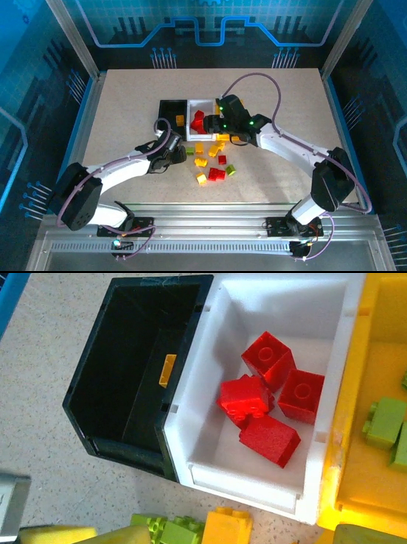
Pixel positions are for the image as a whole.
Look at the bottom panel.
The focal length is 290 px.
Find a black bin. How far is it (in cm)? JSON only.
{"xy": [133, 377], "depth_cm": 33.2}
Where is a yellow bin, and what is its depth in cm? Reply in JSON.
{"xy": [347, 400], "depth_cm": 18.0}
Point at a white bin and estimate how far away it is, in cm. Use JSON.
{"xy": [243, 481], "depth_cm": 22.6}
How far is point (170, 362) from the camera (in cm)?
28.2
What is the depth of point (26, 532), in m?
0.234
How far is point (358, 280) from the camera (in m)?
0.198
